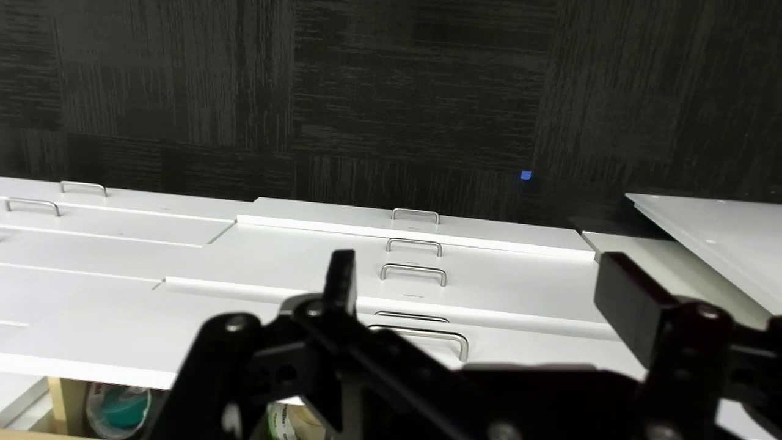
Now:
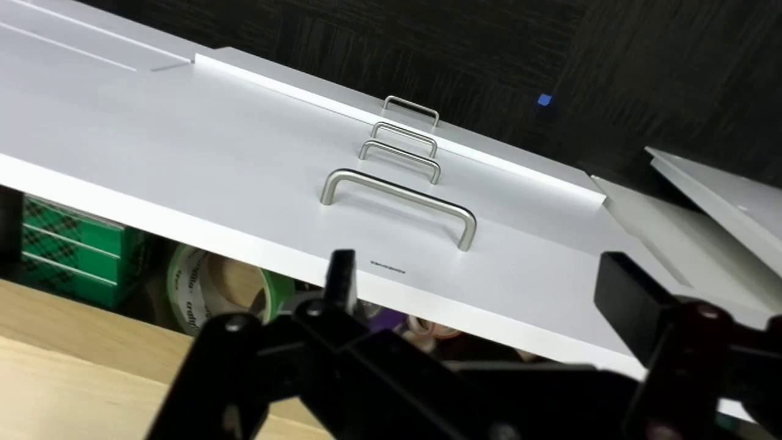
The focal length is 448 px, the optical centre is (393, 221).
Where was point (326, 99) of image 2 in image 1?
[345, 226]
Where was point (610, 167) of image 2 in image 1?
[600, 217]
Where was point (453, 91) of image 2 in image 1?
[447, 185]
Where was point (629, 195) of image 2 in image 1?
[620, 241]
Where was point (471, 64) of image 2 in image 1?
[457, 161]
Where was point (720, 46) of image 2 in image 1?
[661, 100]
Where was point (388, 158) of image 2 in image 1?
[404, 271]
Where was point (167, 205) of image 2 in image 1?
hidden
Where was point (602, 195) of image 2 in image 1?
[592, 252]
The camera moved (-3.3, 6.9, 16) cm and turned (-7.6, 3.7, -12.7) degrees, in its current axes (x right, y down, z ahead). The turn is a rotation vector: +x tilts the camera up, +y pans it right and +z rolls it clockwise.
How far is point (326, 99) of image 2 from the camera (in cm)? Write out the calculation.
Same point in image 1: (345, 226)
Lens distortion: small
Corrected for the turn = (345, 226) rotated by (7.6, -3.7, 12.7) degrees = (322, 152)
Disparity in y = 152 − 99 = 53 px
Pixels from centre = 152 − 221 = -69 px
Depth = (focal length × move down − pixels from centre × move ahead) / disparity = (448 × 6.9 − (-69) × 16) / 53 = (3091.2 − (-1104)) / 53 = 4195.2 / 53 = 79.2 cm
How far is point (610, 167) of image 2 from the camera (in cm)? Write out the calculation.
Same point in image 1: (600, 217)
Lens distortion: small
Corrected for the turn = (600, 217) rotated by (7.6, -3.7, 12.7) degrees = (569, 200)
Disparity in x = 569 − 610 = -41 px
Pixels from centre = 569 − 393 = 176 px
Depth = (focal length × move right − pixels from centre × move ahead) / disparity = (448 × (-3.3) − 176 × 16) / (-41) = (-1478.4 − 2816) / (-41) = -4294.4 / (-41) = 104.7 cm
